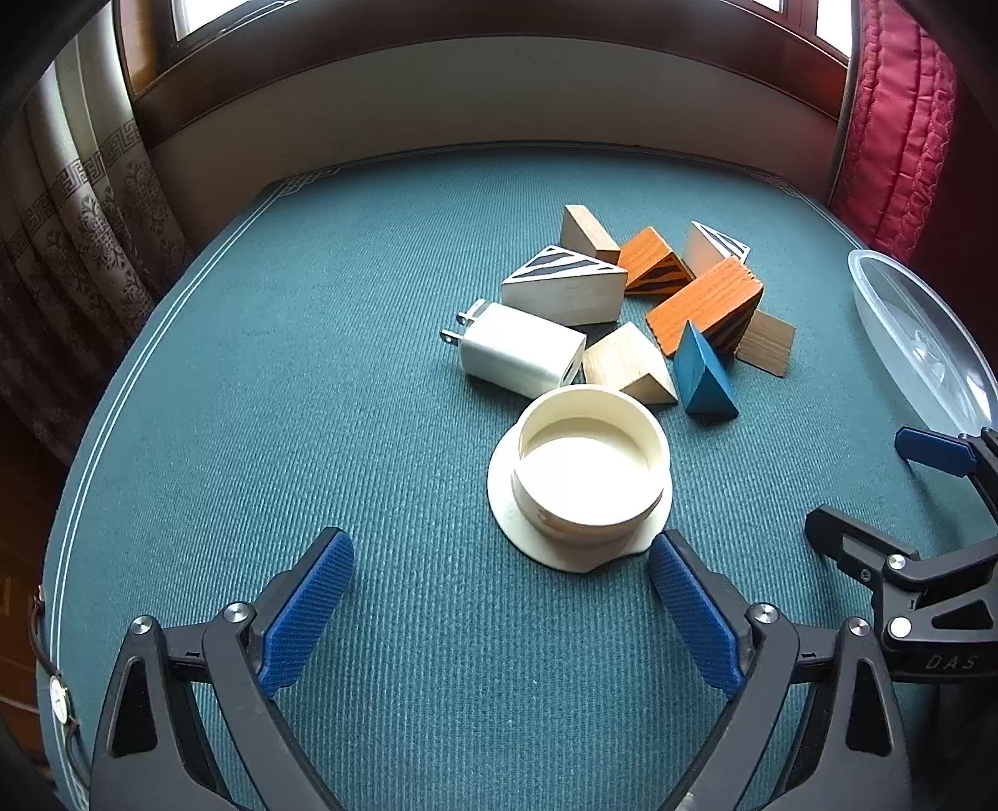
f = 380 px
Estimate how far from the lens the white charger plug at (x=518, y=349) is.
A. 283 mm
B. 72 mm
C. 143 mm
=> C
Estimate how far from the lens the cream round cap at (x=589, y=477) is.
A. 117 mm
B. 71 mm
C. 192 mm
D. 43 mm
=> A
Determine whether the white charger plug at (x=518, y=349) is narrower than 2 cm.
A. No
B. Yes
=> A
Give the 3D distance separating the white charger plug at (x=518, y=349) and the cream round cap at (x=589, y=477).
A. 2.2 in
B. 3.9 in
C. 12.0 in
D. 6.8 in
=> A
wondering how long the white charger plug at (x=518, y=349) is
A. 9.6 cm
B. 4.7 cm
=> B
